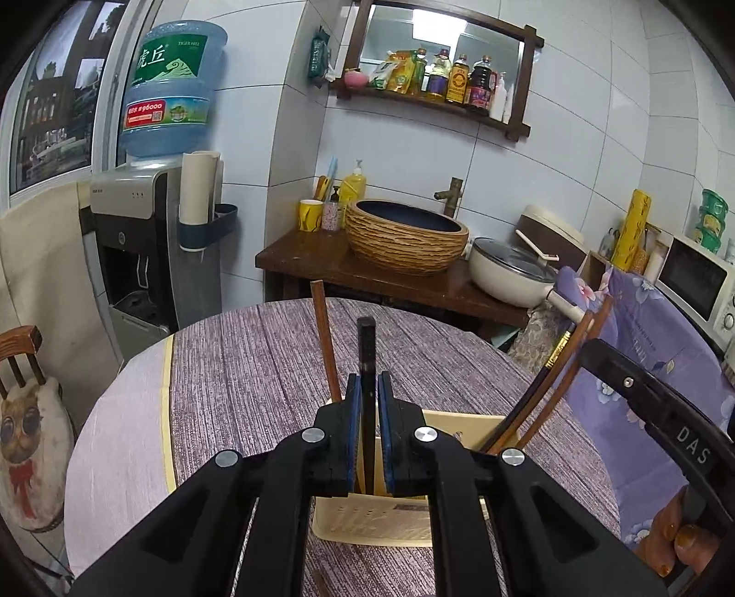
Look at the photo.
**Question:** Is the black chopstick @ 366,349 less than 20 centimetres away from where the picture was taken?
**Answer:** Yep.

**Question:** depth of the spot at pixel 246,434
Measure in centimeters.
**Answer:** 28.3 centimetres.

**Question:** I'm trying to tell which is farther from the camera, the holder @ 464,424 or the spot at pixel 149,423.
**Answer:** The spot at pixel 149,423.

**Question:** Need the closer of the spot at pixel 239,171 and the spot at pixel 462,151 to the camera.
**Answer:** The spot at pixel 239,171.

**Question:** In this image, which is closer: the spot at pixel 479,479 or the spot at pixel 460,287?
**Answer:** The spot at pixel 479,479.

